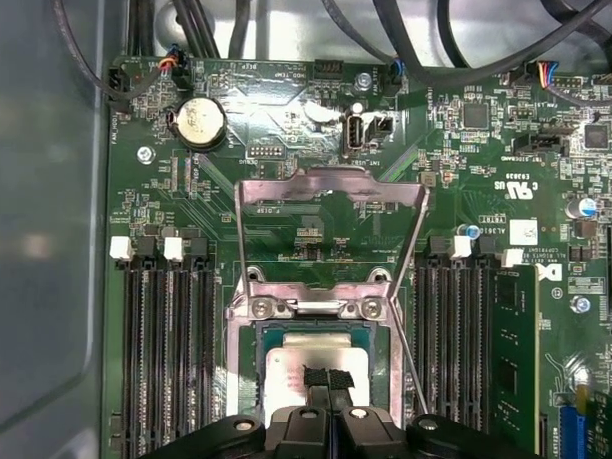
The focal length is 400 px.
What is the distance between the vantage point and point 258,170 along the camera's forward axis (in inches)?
6.86

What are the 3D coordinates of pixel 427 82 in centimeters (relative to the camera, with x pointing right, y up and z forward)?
(5.1, 6.1, 16.6)

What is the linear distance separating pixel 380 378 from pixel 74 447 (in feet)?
0.411

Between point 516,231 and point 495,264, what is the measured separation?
0.023m

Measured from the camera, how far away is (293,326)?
0.166 metres

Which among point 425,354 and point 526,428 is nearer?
point 526,428

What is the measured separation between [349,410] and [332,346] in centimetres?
5.0

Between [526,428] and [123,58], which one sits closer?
[526,428]

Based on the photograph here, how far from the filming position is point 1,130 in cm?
10.8

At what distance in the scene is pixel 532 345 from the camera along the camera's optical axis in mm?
145

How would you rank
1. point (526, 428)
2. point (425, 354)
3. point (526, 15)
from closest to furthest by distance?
point (526, 428) < point (425, 354) < point (526, 15)

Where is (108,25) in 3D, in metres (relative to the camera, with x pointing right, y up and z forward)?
(-0.086, 0.089, 0.171)

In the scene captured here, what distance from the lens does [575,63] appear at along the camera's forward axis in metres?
0.198

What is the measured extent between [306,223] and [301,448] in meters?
0.101

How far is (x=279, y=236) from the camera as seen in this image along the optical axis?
173 millimetres

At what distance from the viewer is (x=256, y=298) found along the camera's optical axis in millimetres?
166

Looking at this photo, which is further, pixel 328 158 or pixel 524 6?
pixel 524 6

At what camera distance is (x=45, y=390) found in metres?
0.130

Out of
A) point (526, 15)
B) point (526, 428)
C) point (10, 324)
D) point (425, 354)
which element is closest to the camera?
point (10, 324)

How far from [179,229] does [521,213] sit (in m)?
0.154

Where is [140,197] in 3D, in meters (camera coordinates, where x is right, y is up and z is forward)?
(-0.072, 0.014, 0.170)

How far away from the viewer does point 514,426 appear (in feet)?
0.505

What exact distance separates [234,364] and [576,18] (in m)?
0.207
